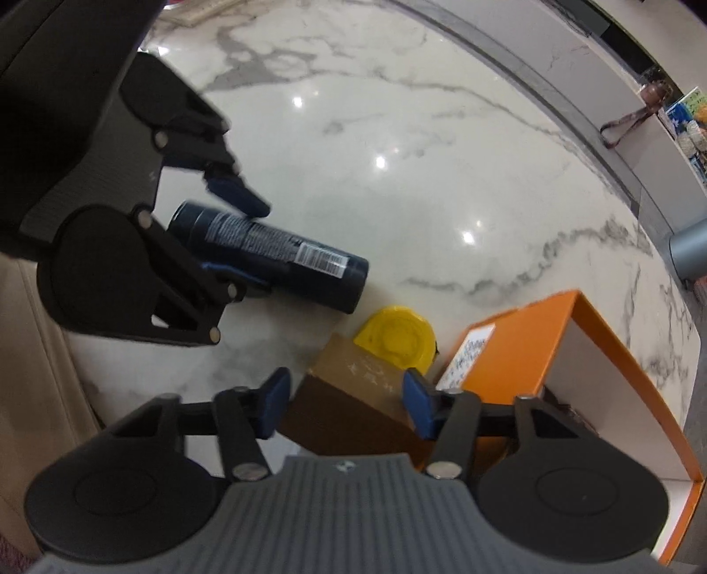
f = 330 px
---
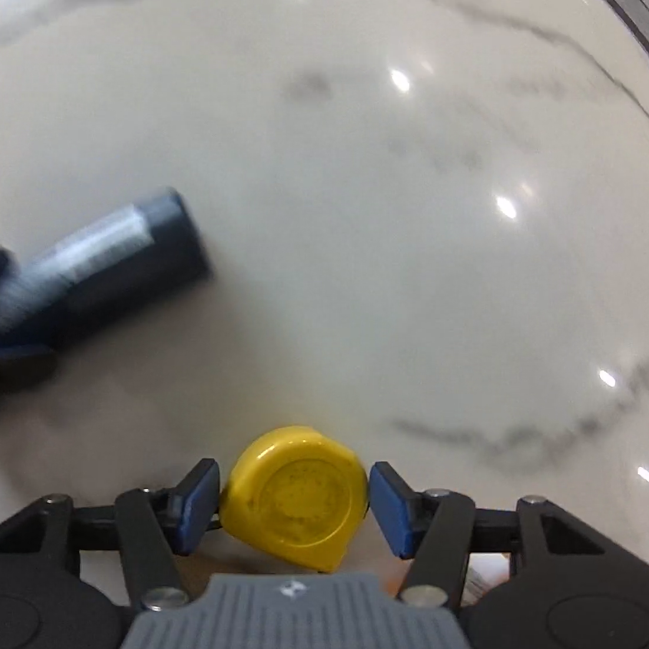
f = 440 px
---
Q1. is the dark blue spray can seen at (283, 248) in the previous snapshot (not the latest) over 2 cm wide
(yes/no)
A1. yes

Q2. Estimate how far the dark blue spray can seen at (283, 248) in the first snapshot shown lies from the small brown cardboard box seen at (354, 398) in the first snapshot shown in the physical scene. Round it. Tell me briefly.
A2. About 11 cm, straight-line.

